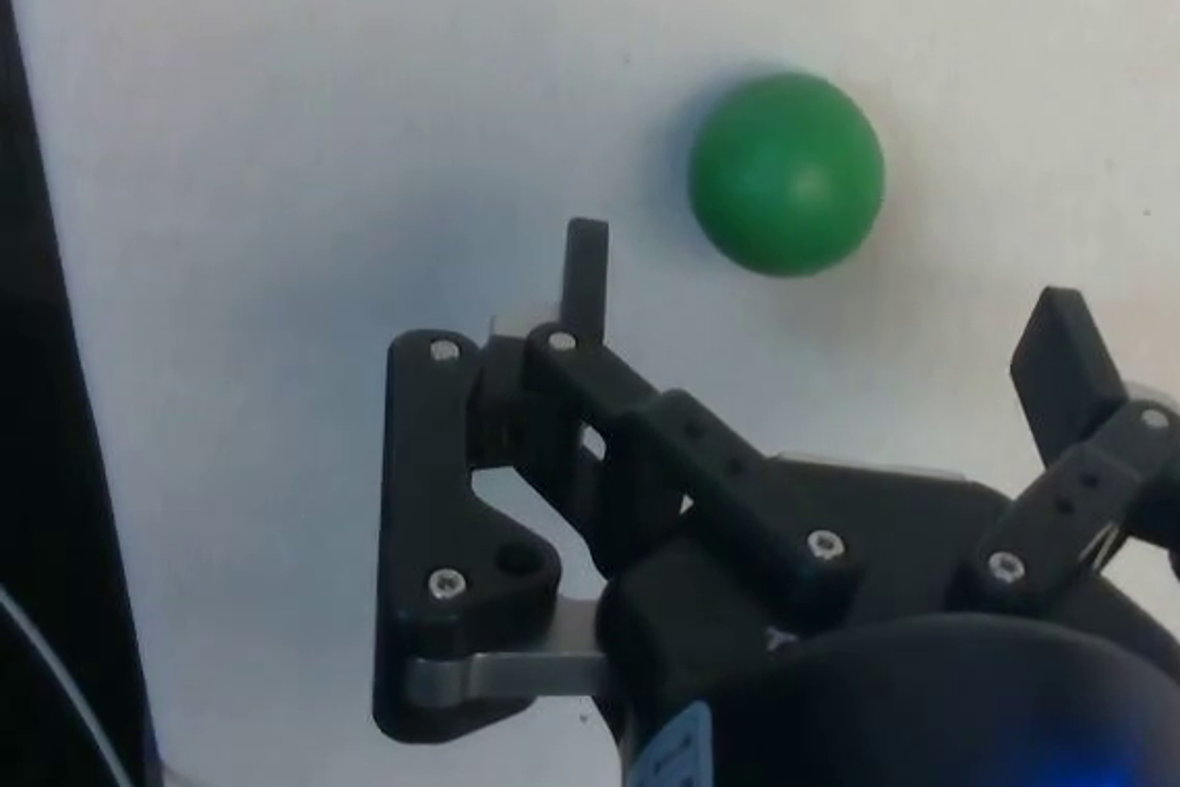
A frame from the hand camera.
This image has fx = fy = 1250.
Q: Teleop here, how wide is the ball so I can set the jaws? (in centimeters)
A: 4.4
